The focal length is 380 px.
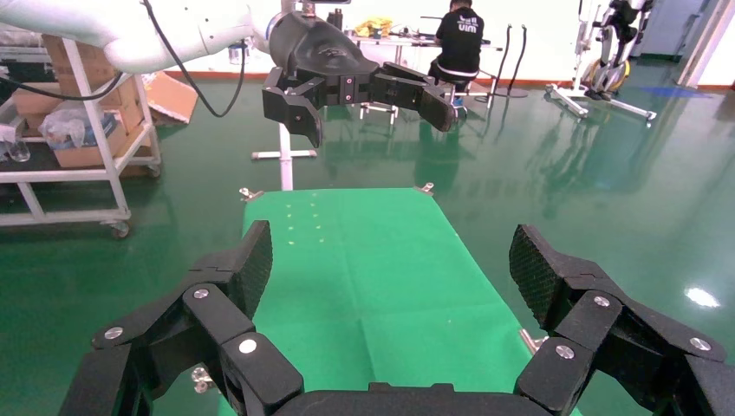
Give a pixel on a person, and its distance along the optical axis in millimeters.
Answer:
[459,39], 3699 millimeters

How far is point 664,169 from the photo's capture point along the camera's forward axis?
3.493 meters

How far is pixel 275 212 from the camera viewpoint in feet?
3.911

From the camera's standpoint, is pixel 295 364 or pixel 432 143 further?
pixel 432 143

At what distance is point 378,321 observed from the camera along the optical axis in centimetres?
82.2

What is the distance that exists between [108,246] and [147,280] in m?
0.461

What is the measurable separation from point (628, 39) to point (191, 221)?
5.088 metres

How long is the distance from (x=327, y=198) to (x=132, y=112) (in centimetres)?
201.3

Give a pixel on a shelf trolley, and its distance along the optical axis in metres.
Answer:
(111,172), 2.128 metres

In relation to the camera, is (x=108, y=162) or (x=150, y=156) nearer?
(x=108, y=162)

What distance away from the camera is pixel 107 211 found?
7.690 feet

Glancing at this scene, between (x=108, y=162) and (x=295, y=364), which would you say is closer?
(x=295, y=364)

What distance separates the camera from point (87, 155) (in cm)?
211.1

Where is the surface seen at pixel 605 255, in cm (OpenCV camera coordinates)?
(155.9, 28.5, 248.5)

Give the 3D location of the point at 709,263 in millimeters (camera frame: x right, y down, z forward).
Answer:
(2193, 334, 2418)

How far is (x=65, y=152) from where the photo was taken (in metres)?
2.069

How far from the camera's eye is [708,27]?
5.289 metres

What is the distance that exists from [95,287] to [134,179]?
1.232 metres

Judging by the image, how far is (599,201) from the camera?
9.961 feet
